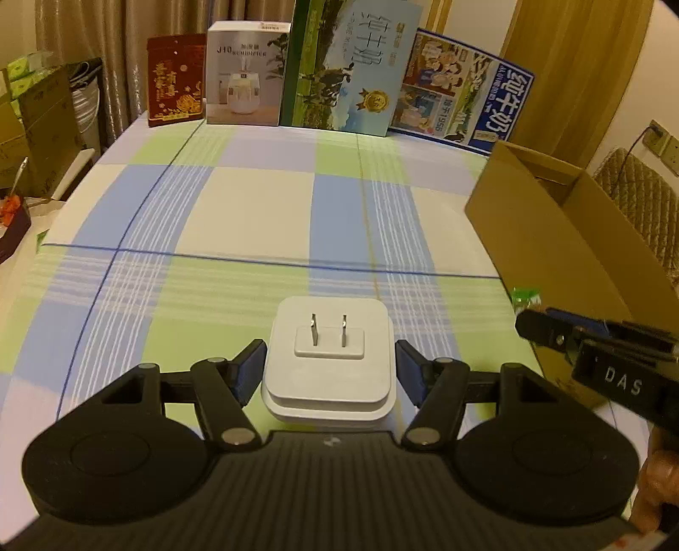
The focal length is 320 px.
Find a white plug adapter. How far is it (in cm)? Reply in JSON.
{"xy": [328, 360], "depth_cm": 13.0}
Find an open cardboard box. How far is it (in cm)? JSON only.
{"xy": [565, 229], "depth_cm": 25.2}
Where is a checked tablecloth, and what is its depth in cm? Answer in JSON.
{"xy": [253, 220], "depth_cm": 35.8}
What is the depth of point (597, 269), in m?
0.21
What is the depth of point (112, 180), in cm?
36.3
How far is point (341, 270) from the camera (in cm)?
33.1
